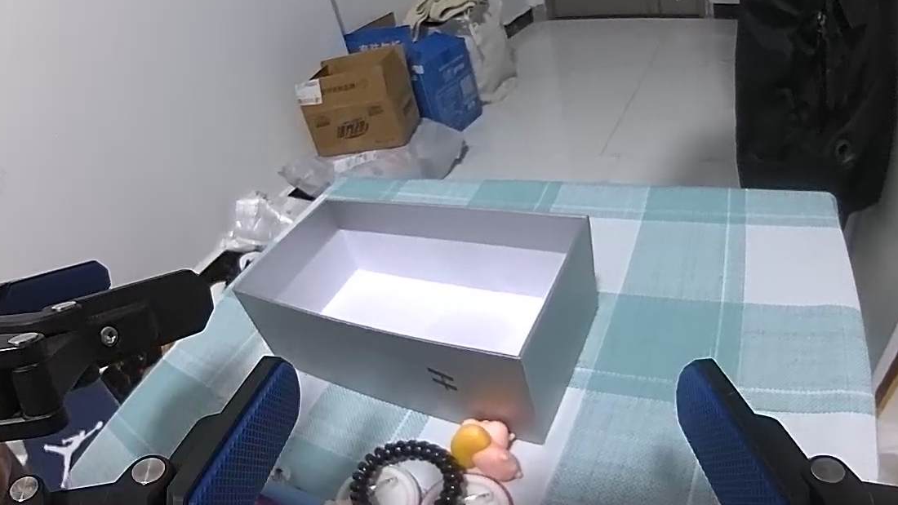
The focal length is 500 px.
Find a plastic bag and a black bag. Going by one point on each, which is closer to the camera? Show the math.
Plastic bag: at (433, 152), depth ≈ 129.4 cm
Black bag: at (819, 30), depth ≈ 33.8 cm
Comparison: 33.8 < 129.4
Closer: black bag
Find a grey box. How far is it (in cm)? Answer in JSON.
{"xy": [451, 313], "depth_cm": 30.1}
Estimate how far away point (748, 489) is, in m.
0.069
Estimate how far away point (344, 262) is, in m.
0.345
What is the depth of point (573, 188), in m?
0.393
